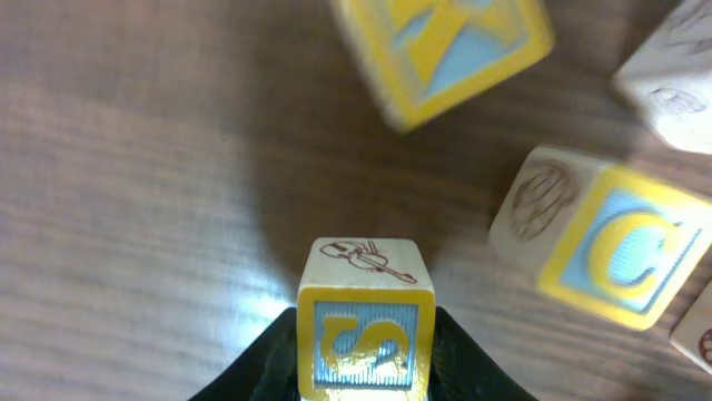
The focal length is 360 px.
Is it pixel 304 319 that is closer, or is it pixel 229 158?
pixel 304 319

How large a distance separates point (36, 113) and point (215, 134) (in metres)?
0.049

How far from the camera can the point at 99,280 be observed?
10.9 cm

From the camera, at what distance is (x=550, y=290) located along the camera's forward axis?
0.252 feet

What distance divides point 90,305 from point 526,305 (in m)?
0.135

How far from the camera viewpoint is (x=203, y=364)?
0.382 feet

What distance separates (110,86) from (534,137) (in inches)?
4.54

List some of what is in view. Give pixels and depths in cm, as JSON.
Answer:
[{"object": "blurry yellow-framed cube", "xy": [446, 45], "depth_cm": 6.4}]

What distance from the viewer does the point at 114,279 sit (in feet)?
0.358

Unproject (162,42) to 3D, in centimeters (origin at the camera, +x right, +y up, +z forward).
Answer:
(-5.1, 4.1, 9.3)

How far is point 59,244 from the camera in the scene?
4.19 inches

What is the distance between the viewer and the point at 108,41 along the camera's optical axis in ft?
0.305

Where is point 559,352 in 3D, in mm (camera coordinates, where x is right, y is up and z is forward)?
(64, -49, 115)

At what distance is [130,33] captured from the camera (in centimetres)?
9.3

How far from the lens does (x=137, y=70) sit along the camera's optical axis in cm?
9.5

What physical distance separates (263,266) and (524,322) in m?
0.083
